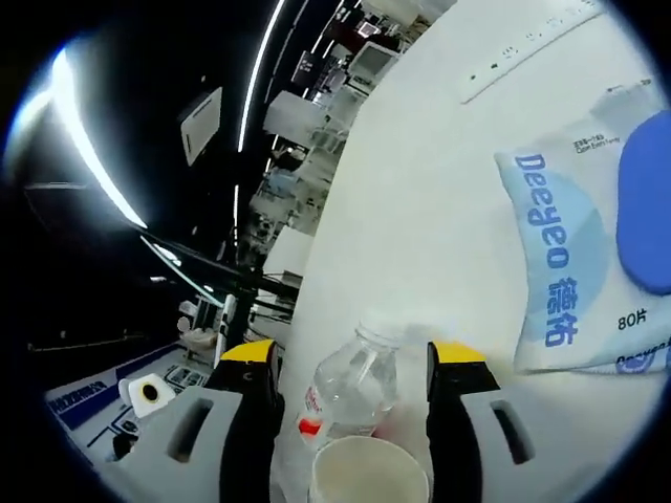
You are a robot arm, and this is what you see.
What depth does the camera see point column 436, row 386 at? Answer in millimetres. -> About 71mm
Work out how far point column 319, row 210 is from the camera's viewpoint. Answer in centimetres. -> About 450.1cm
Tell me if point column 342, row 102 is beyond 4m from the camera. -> No
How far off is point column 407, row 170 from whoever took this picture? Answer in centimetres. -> About 25.0cm
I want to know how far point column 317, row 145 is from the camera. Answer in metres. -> About 3.589m
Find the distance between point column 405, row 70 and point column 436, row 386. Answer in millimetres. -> About 637mm
